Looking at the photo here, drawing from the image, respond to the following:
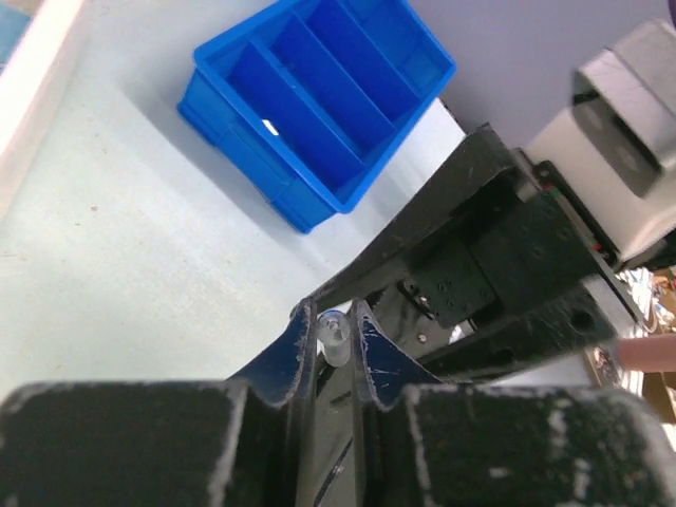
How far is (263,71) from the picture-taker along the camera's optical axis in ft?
1.432

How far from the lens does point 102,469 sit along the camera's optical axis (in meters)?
0.030

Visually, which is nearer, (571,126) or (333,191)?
(571,126)

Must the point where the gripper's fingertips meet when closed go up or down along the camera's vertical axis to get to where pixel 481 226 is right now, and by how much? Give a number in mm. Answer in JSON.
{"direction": "up", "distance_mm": 31}

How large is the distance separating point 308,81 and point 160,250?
0.934ft

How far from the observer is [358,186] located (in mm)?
416

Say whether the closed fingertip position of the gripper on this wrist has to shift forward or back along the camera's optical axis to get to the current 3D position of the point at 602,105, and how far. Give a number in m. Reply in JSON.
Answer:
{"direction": "back", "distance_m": 0.018}

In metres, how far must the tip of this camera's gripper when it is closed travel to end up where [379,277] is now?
0.058

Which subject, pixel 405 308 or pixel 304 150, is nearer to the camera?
pixel 304 150

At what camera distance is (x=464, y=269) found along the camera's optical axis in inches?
7.95

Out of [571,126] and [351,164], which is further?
[351,164]

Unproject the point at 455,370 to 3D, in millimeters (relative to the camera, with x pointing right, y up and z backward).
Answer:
(48, -48, -173)

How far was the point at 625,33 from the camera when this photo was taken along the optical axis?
0.566 metres

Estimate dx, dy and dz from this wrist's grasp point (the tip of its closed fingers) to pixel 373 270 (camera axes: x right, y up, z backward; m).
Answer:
(0.017, 0.011, -0.044)

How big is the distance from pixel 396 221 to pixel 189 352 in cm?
25.6

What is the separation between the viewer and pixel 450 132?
68.6 cm

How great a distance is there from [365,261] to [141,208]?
0.269 metres

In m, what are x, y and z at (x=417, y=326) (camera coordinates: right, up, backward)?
(0.095, -0.088, -0.515)

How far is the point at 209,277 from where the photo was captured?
1.291 feet

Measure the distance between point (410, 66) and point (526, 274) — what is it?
1.726ft

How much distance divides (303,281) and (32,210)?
0.817 ft

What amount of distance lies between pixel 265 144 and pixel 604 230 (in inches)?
11.77

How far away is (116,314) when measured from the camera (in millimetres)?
341

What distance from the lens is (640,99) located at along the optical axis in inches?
4.57

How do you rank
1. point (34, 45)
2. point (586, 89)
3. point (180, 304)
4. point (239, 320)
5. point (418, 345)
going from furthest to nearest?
point (418, 345) > point (239, 320) > point (180, 304) > point (34, 45) > point (586, 89)

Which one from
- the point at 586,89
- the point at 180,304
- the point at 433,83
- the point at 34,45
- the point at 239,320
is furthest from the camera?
the point at 433,83

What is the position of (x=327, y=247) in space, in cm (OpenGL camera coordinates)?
(-1.6, 1.0, -48.1)
